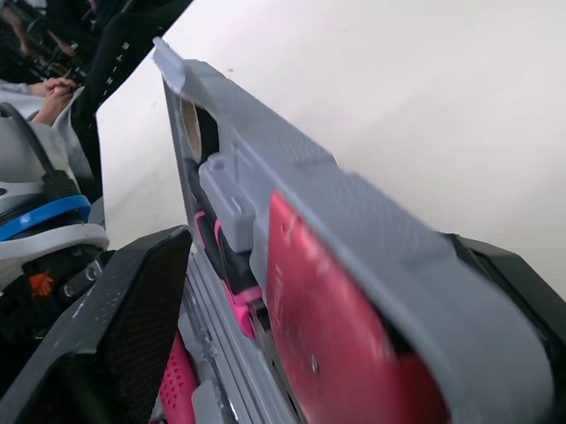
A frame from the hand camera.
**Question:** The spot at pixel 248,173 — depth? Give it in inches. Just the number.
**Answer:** 3.7

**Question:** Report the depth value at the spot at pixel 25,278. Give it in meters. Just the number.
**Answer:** 0.195

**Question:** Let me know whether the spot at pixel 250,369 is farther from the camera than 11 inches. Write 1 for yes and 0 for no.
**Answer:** 0

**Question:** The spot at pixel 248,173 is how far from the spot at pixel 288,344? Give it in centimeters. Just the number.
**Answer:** 4.7

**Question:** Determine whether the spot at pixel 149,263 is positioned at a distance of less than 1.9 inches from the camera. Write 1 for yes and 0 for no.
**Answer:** 0

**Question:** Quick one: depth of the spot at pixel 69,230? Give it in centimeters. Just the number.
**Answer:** 19.7

